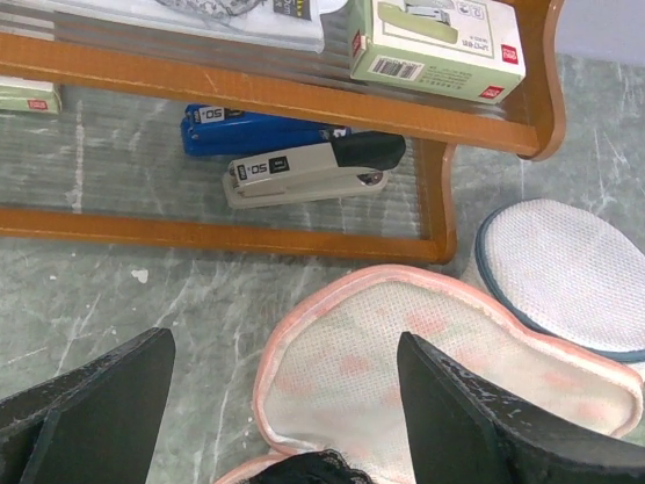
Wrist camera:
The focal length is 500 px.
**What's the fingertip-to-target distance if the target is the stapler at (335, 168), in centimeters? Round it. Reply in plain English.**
The Euclidean distance from the gripper fingertips to the stapler at (335, 168) is 28 centimeters.

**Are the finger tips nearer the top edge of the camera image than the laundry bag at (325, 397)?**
Yes.

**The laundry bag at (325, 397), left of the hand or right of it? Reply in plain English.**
For alignment with the laundry bag at (325, 397), the direction of travel is right.

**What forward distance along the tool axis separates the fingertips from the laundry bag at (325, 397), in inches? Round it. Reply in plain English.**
The fingertips would draw level with the laundry bag at (325, 397) after a forward move of 3 inches.

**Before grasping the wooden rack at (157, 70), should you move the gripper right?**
No.

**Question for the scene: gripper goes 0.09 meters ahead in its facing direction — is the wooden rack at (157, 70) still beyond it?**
Yes.

